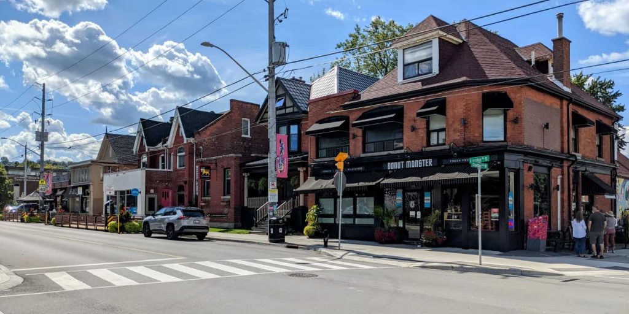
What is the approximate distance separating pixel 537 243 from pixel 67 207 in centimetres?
5539

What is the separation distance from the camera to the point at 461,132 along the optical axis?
19.5 m

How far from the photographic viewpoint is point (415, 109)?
21.3 m

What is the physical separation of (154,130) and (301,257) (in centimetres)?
3577

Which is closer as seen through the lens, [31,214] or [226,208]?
[226,208]

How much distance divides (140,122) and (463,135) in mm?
36319

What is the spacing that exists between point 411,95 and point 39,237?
20.2m

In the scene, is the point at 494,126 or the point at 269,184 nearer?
the point at 494,126

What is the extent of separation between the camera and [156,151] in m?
46.2

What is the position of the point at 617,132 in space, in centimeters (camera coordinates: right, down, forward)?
(1586, -127, 2584)

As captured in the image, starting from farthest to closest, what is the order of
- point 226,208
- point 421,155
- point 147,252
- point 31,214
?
point 31,214
point 226,208
point 421,155
point 147,252

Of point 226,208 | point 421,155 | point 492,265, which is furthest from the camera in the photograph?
point 226,208

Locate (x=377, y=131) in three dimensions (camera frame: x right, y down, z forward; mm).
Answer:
(2968, -1202, 23234)

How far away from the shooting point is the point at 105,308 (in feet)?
26.7

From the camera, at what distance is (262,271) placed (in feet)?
41.8

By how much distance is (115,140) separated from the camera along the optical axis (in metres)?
55.1

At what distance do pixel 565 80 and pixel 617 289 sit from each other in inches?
610

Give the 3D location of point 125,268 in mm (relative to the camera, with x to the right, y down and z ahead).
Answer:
(-5009, 2973, 13070)

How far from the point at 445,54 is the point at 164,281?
15930 millimetres

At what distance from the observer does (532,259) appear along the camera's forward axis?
16.4 m

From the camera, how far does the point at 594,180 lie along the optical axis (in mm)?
23016

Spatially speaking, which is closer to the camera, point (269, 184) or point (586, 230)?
point (586, 230)

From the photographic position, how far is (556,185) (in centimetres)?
2100
